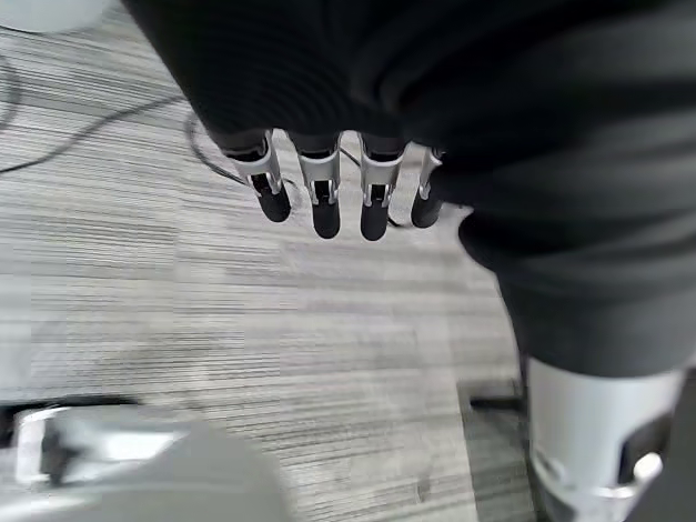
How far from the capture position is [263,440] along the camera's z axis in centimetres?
52.2

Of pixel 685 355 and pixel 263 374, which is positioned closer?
pixel 685 355

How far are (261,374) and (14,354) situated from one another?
0.329 meters

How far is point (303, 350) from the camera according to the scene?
1.933 feet

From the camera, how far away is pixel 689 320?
4.6cm

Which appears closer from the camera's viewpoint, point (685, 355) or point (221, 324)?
point (685, 355)

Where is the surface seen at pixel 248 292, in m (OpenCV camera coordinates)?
(-0.172, 0.056, 0.594)

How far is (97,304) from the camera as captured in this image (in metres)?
0.525

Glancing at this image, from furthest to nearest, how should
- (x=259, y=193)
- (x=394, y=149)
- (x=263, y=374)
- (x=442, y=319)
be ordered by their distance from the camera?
(x=442, y=319) > (x=263, y=374) > (x=259, y=193) > (x=394, y=149)

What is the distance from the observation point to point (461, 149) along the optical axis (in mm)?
59

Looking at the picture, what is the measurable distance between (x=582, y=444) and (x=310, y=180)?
0.133 meters

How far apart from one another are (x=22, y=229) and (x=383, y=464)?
0.682m

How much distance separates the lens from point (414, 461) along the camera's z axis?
0.581 meters

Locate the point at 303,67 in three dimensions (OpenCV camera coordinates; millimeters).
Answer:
(-8, -34, 63)

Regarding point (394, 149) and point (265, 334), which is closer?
point (394, 149)

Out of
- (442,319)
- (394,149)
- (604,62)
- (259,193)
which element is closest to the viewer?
(604,62)

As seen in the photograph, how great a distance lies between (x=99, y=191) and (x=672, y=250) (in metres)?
0.713

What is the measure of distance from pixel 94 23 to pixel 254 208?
1.553ft

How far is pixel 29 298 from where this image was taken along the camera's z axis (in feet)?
1.652

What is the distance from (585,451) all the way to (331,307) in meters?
0.570

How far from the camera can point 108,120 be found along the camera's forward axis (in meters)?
0.638

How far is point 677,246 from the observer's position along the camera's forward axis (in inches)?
1.75

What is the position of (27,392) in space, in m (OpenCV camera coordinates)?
(-0.425, 0.175, 0.452)
